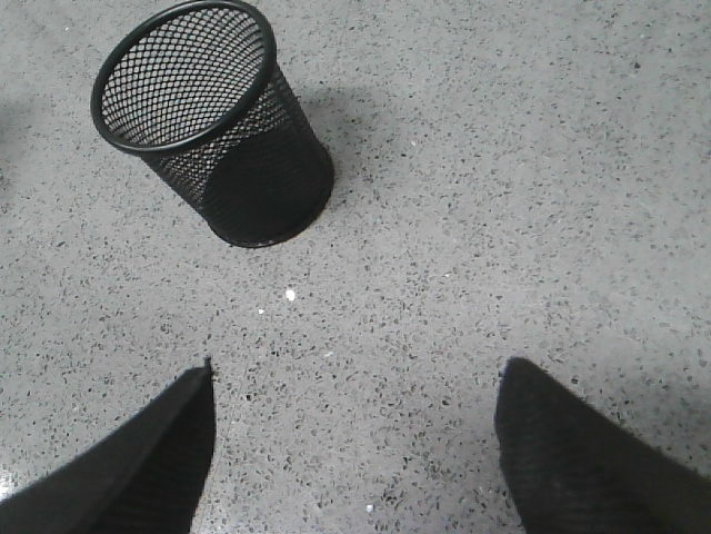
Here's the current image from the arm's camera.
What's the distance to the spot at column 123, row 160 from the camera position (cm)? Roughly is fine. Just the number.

37

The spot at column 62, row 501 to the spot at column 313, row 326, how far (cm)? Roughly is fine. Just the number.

21

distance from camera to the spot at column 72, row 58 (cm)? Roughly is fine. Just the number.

44

